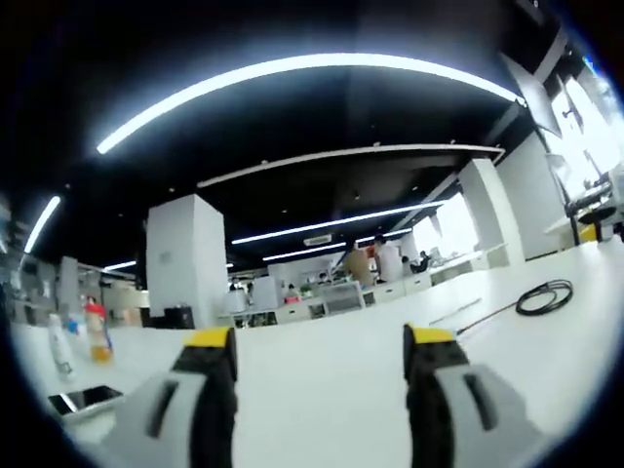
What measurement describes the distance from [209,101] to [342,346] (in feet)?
8.251

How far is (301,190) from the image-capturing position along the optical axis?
379.3 cm

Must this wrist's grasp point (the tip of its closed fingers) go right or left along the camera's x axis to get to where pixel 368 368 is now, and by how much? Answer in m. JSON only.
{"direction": "right", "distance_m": 0.096}

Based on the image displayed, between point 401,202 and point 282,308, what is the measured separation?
4297 mm

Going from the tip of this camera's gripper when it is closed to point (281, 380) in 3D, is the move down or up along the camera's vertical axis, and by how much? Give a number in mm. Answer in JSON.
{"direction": "down", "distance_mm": 228}

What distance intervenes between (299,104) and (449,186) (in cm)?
484.6

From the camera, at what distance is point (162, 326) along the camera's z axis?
198.8 centimetres

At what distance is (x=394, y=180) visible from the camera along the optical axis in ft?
13.524

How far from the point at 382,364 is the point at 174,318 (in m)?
2.719

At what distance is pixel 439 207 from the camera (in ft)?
18.576

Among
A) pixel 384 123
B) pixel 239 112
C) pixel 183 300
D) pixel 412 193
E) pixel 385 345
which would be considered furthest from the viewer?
pixel 412 193

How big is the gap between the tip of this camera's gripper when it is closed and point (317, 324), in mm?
854

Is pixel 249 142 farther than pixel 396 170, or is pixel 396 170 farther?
pixel 396 170

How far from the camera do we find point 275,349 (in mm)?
548

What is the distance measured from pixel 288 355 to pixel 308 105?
2.546m

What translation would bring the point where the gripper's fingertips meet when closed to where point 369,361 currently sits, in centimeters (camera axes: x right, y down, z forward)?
(10.6, 20.2, 21.5)

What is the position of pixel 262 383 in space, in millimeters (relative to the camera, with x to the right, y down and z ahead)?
(-101, 284, 302)

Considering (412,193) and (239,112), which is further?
(412,193)

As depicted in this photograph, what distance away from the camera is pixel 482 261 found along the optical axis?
8.024ft

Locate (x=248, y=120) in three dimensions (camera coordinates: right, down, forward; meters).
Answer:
(-0.843, -1.387, 2.166)

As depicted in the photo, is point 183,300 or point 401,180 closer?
point 183,300

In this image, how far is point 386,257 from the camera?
3439 millimetres

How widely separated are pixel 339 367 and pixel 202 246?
2.990m

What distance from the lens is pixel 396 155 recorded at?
131.40 inches

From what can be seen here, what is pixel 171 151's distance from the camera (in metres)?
2.130

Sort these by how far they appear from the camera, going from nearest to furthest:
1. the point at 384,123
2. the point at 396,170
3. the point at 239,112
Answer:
the point at 239,112 → the point at 384,123 → the point at 396,170

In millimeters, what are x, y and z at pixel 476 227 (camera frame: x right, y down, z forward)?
(3716, -126, 3730)
